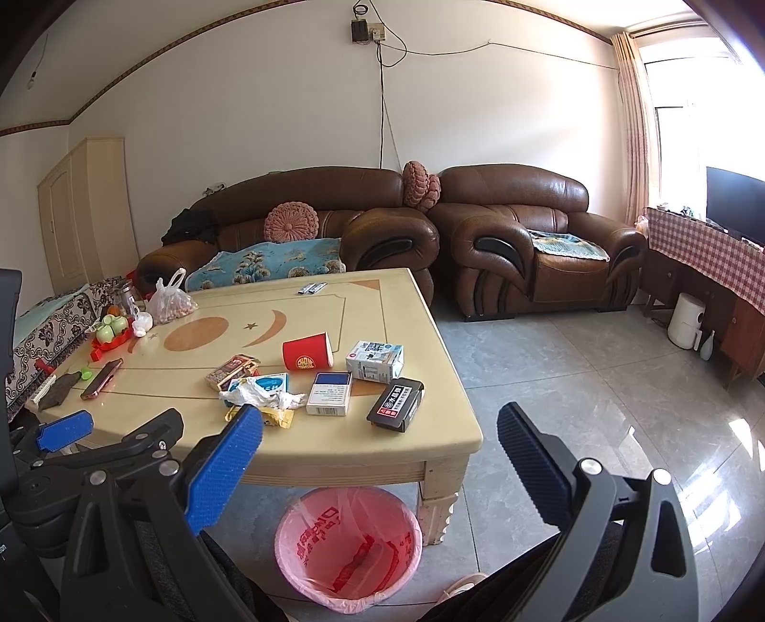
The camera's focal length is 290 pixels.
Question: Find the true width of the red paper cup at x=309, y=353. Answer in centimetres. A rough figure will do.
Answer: 6cm

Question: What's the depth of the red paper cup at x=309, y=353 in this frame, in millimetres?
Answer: 513mm

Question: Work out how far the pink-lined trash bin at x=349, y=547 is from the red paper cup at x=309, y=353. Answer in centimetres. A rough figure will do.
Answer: 49cm

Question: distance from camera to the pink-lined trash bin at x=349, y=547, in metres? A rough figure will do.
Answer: 0.56m

